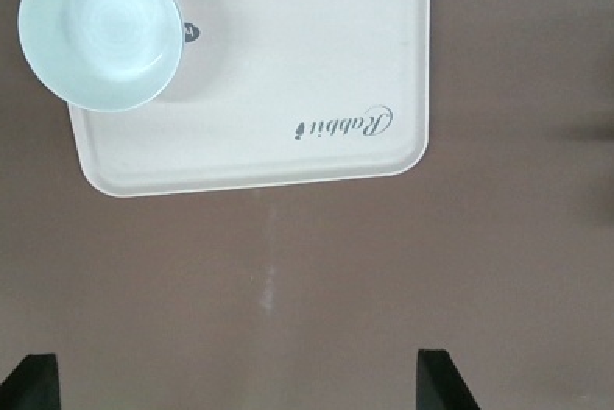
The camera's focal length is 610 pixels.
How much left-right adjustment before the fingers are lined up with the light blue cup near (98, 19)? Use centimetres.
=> Left by 13.2 centimetres.
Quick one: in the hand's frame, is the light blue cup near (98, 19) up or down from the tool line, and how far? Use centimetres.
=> Up by 12.5 centimetres.
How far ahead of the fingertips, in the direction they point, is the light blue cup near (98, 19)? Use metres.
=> 0.323 metres.
